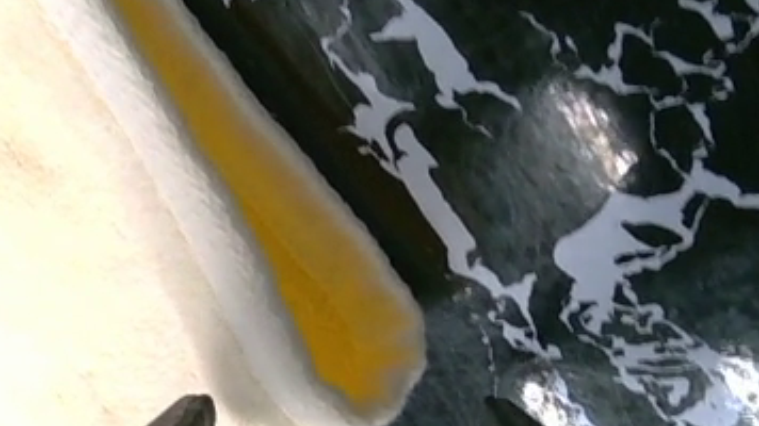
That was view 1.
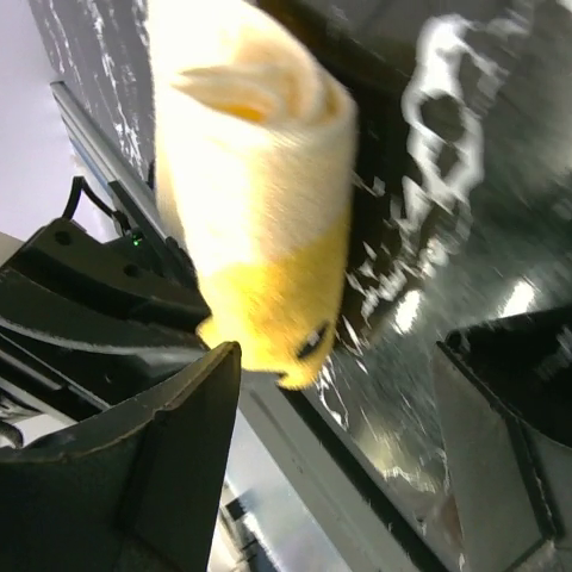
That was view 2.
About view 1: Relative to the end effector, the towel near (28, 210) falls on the left.
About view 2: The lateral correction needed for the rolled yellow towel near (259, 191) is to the left.
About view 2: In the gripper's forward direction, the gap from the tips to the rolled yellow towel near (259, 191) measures 0.022 m.
